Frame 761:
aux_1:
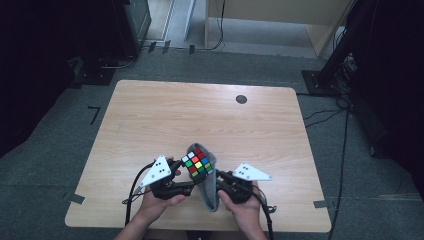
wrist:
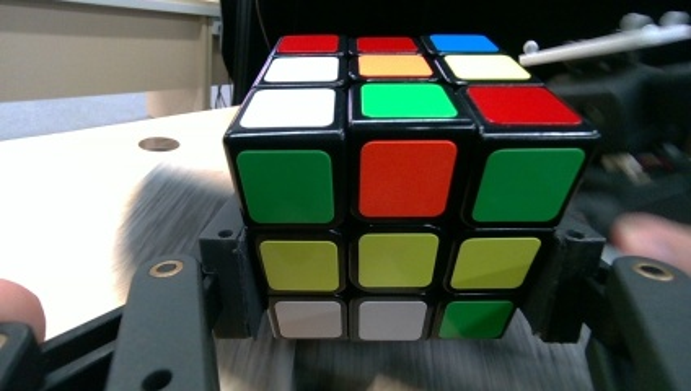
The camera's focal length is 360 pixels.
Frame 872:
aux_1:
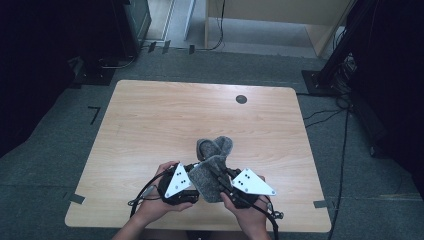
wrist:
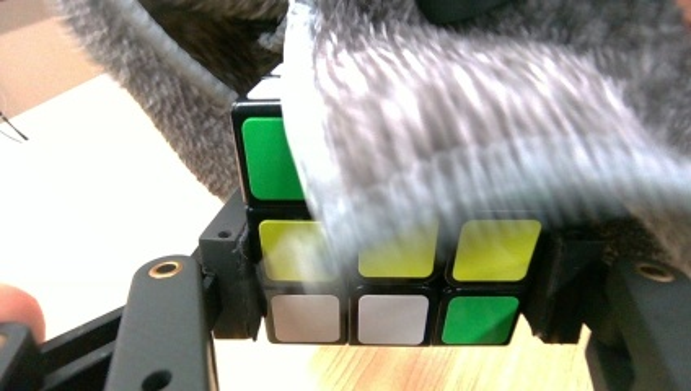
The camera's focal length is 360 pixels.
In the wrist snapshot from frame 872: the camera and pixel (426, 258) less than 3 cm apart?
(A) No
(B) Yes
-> (A)
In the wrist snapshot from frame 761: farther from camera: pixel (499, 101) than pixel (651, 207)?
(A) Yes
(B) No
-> (B)
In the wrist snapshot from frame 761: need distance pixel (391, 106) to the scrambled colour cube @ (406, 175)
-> 1.3 cm
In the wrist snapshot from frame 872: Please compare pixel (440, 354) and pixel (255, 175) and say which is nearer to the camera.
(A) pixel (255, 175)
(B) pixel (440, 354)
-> (A)
